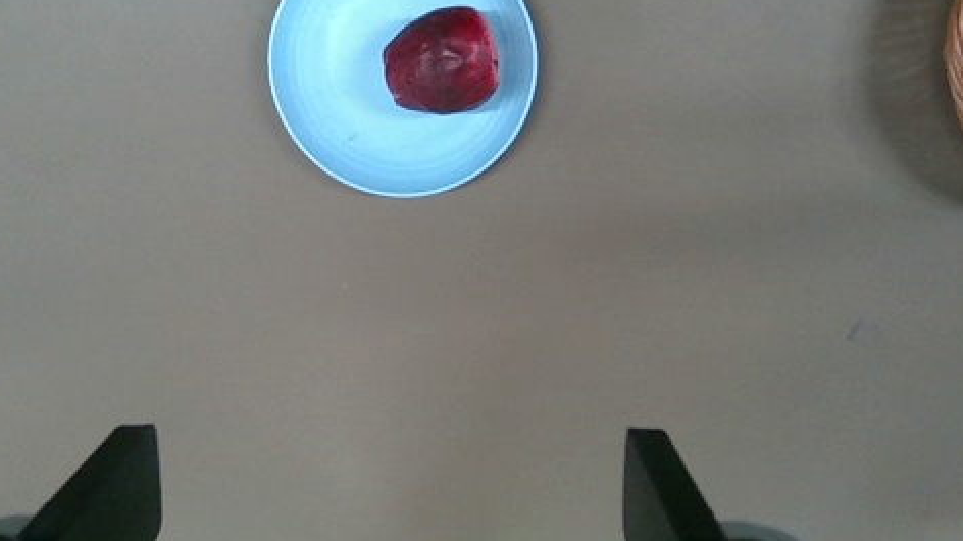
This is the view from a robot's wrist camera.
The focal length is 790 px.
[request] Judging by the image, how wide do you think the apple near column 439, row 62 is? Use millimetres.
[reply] Around 80 millimetres
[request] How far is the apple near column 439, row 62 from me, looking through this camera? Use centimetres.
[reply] Around 53.7 centimetres
